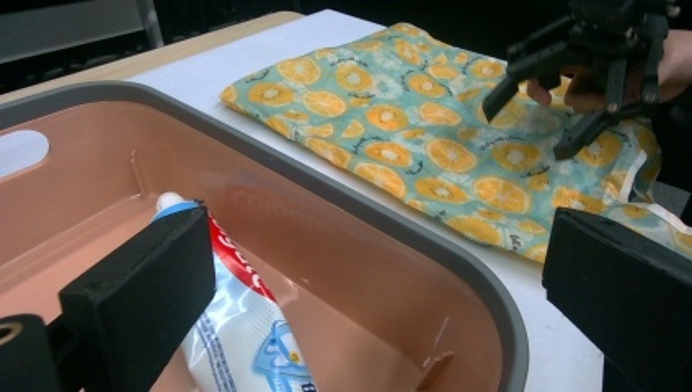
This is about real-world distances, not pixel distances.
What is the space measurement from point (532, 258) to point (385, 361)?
137mm

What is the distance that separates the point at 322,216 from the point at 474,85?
354mm

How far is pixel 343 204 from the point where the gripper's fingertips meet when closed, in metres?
0.06

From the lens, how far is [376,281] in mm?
184

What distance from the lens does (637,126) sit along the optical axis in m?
0.34

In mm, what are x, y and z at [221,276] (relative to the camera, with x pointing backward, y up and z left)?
(-183, -42, 65)

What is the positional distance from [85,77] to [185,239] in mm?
474

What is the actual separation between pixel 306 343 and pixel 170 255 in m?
0.15

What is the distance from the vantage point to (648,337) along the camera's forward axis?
0.205ft

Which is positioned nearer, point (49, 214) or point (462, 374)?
point (462, 374)

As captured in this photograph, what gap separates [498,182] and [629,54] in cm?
13.3

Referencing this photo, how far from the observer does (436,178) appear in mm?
318

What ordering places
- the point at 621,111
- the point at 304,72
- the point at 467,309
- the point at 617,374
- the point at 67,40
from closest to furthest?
1. the point at 617,374
2. the point at 467,309
3. the point at 621,111
4. the point at 304,72
5. the point at 67,40

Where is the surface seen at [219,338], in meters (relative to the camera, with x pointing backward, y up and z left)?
(-0.160, -0.065, 0.058)

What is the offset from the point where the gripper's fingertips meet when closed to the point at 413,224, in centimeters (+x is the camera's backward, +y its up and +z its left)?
(-4.9, -0.5, -2.1)

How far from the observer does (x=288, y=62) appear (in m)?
0.42

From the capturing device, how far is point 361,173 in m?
0.31

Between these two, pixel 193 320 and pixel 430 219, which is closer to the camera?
pixel 193 320

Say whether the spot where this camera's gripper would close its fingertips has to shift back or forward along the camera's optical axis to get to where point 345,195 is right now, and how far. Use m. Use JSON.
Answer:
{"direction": "forward", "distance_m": 0.057}

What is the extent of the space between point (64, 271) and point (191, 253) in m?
0.20

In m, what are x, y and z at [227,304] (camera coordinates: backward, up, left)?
(-0.172, -0.053, 0.058)

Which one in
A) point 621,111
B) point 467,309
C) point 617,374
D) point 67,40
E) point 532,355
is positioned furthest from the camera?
point 67,40

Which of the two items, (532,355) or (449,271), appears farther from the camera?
(532,355)

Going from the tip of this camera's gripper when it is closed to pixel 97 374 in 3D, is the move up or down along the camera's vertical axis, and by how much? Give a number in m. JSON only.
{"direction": "down", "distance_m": 0.021}

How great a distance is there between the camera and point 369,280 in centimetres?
18.6

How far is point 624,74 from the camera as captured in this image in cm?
26.4

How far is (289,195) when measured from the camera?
0.19 meters
